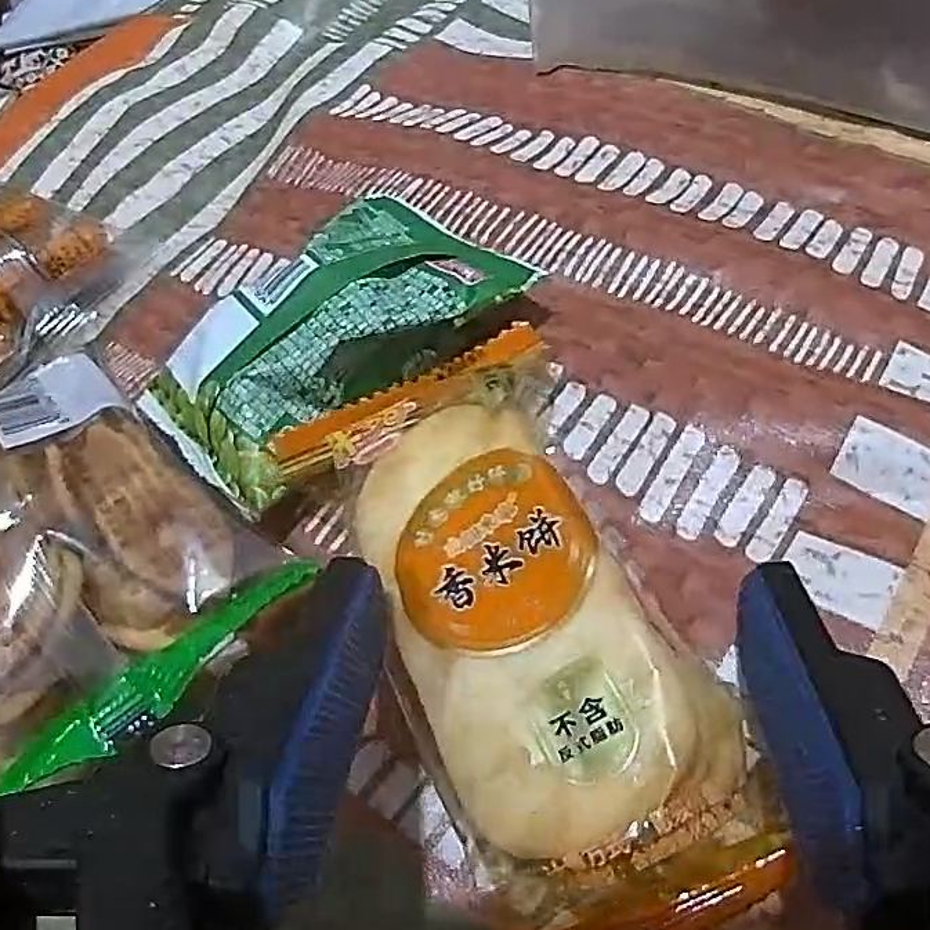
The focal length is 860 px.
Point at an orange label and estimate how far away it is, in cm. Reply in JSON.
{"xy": [498, 547], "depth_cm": 11.2}
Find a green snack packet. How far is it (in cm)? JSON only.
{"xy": [383, 299], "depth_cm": 16.0}
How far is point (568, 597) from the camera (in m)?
0.11
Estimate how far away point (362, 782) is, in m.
0.12
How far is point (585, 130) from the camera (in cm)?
21.6
